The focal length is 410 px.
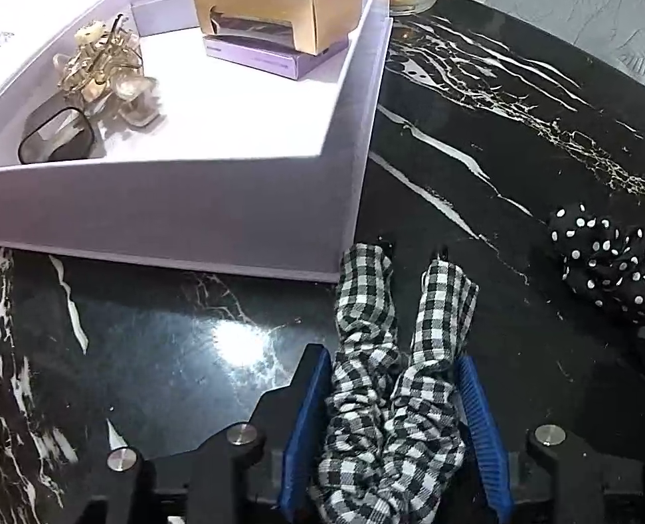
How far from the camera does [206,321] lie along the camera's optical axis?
0.14 meters

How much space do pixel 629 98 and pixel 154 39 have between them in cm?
36.4

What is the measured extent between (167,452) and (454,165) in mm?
163

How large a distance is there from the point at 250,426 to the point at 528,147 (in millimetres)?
173

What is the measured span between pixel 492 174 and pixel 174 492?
0.17 metres

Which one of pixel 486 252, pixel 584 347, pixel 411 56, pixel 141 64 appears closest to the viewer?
pixel 584 347

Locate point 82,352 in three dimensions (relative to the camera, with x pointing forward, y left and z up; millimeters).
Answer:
(143, 100, -37)

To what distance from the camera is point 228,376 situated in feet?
0.43

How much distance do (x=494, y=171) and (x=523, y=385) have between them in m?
0.10

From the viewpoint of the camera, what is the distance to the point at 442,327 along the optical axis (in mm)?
117

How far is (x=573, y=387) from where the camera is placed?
0.368 feet

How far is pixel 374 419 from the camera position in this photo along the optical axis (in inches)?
3.99

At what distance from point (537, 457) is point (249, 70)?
0.799 feet

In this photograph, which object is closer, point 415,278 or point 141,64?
point 415,278

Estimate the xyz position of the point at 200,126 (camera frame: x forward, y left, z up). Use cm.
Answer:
(20.4, 6.8, 7.1)

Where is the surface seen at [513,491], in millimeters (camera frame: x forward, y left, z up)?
(62, -34, -44)

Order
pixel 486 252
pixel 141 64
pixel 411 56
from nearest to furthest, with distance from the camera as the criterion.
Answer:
pixel 486 252 → pixel 141 64 → pixel 411 56

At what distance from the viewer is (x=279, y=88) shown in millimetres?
214

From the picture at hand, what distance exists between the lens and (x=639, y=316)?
109 mm

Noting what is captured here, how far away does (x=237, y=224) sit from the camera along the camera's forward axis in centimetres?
12.7

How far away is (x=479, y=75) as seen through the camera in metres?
0.21

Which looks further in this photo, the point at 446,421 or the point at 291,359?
the point at 291,359
